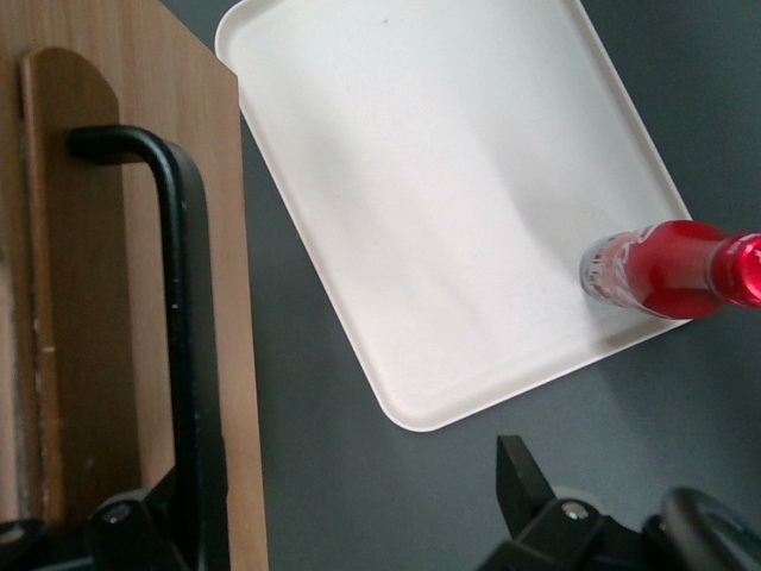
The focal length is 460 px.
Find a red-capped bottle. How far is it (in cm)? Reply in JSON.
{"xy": [678, 268], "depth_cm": 21.5}
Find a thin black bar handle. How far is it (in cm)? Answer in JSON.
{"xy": [199, 508], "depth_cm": 10.8}
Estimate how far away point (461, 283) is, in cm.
36.9
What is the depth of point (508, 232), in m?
0.362
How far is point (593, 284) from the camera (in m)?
0.325
